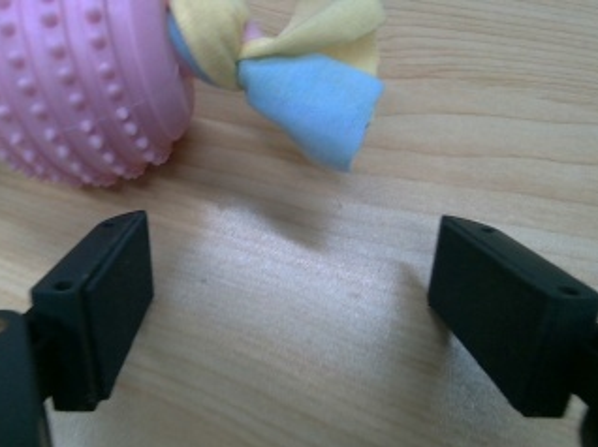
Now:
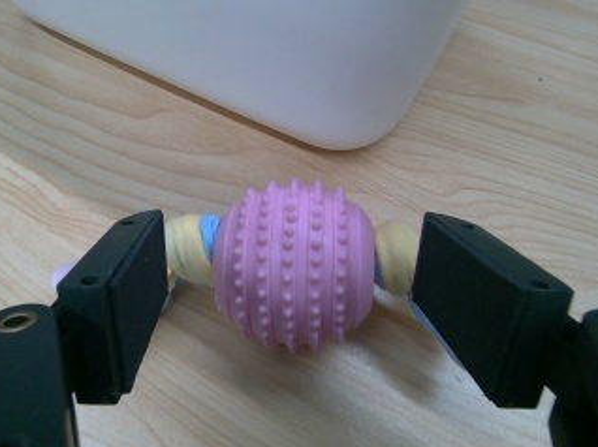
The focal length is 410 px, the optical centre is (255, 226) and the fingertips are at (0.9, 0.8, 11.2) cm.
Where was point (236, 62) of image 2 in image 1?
out of view
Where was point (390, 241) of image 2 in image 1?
[193, 4]
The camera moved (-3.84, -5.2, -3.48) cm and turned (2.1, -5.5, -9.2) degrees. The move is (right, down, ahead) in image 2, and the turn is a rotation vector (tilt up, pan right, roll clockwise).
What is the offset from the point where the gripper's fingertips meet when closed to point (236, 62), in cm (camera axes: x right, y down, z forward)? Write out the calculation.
Same point in image 1: out of view, so can't triangulate
Estimated depth ≈ 17.0 cm
Right of the camera = (x - centre x) · depth / focal length = (236 - 255) · 17.0 / 410 = -0.8 cm
Down from the camera = (y - centre y) · depth / focal length = (62 - 226) · 17.0 / 410 = -6.8 cm
From the fingertips = (right, down, depth) - fingertips = (-0.8, -6.8, 17.0) - (0.9, 0.8, 11.2) = (-1.7, -7.6, 5.8) cm
Would closing now pinch that exact spot? no
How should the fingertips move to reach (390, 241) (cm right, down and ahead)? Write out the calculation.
Same point in image 1: (193, 4)
Lens distortion: small
Corrected for the turn = (193, 4) rotated by (-2.1, 5.5, 9.2) degrees = (268, 20)
Disparity in y = 20 - 241 = -221 px
Pixels from centre = 20 - 226 = -206 px
Depth = (focal length · move down - pixels from centre · move ahead) / disparity = (410 · (-5.2) - (-206) · (-3.48)) / (-221) = (-2132 - 716.88) / (-221) = -2848.88 / (-221) = 12.9 cm
Right of the camera = (x - centre x) · depth / focal length = (390 - 255) · 12.9 / 410 = 4.2 cm
Down from the camera = (y - centre y) · depth / focal length = (241 - 226) · 12.9 / 410 = 0.5 cm
From the fingertips = (right, down, depth) - fingertips = (4.2, 0.5, 12.9) - (0.9, 0.8, 11.2) = (3.3, -0.3, 1.7) cm
Would closing now pinch that exact spot? no
